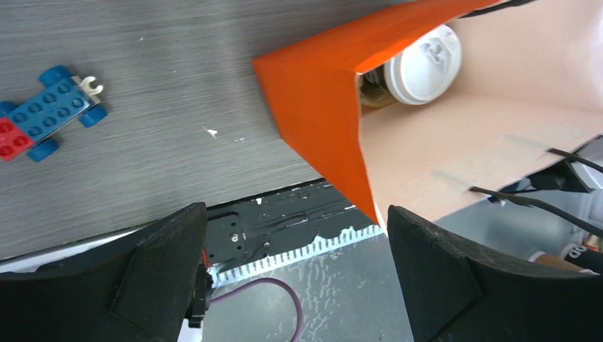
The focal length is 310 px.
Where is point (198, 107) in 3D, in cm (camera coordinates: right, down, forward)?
(-12.7, -8.0, 37.9)

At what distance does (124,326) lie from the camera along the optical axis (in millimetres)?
81

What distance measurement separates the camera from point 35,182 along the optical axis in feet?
1.14

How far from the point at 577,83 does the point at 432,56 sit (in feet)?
0.41

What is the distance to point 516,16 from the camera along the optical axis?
0.27 meters

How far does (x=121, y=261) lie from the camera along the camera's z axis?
0.08 meters

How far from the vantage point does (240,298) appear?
1.604ft

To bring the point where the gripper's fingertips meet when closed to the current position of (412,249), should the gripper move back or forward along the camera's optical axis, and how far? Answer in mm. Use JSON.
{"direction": "back", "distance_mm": 34}

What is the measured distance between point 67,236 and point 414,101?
44.7cm

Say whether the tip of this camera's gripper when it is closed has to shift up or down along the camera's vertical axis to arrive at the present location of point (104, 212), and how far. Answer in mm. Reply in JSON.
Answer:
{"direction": "down", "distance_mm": 32}

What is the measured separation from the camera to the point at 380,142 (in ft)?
1.05

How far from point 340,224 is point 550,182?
32.7 cm

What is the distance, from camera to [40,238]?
368 mm

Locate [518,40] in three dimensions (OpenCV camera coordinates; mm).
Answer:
(200, -122, 281)

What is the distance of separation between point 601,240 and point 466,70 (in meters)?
0.74

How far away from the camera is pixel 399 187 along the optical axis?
247 mm

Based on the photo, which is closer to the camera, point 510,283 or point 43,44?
point 510,283

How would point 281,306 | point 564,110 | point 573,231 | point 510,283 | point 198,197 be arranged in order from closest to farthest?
1. point 510,283
2. point 564,110
3. point 198,197
4. point 281,306
5. point 573,231

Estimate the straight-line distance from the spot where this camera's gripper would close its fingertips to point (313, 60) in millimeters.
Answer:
115

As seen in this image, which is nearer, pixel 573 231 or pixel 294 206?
pixel 294 206

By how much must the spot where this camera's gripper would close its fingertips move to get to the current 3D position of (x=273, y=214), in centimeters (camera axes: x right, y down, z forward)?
(-3.9, 4.4, 31.1)

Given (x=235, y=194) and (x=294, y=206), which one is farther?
(x=294, y=206)

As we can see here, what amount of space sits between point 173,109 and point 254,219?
188mm

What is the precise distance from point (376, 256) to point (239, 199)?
0.28 metres

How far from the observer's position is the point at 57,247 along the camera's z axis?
0.38 meters

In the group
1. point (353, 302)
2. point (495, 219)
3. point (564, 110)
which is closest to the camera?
point (564, 110)

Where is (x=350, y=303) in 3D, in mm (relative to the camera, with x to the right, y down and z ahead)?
(91, 243, 570)
